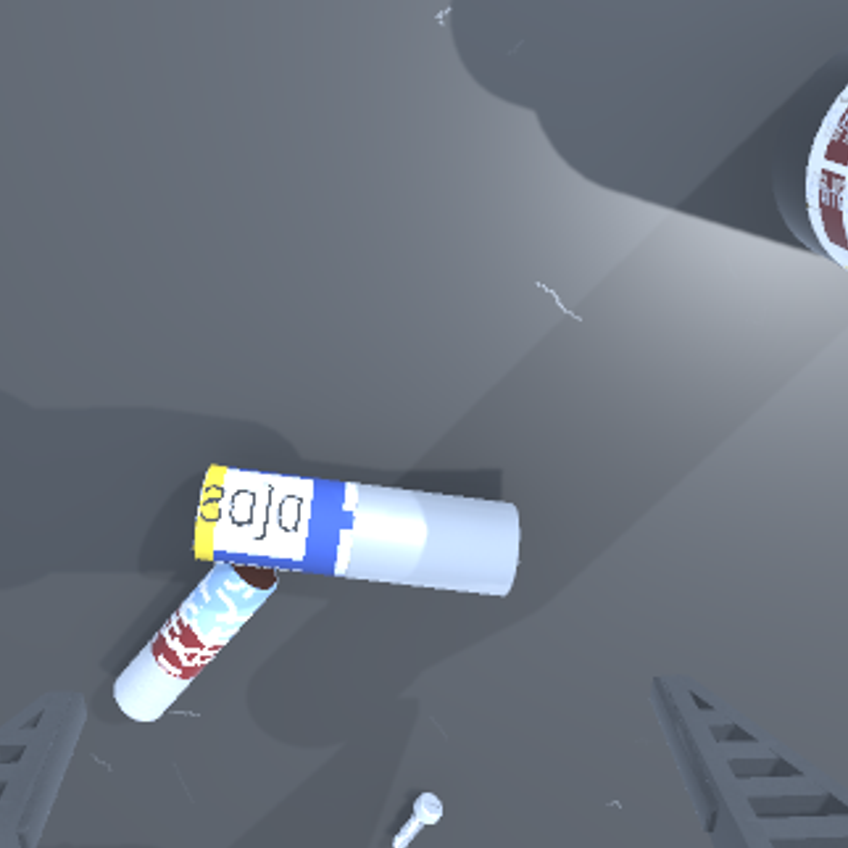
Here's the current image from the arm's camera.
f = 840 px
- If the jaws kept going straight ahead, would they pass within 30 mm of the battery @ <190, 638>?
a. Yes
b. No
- b.
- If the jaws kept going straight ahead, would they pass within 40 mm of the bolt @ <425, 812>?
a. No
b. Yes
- a.
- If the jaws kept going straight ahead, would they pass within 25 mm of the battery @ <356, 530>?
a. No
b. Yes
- b.
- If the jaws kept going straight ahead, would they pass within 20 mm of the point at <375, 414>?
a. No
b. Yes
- a.
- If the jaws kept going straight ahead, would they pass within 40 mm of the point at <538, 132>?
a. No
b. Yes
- a.
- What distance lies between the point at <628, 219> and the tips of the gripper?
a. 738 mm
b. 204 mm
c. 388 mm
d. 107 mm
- d.
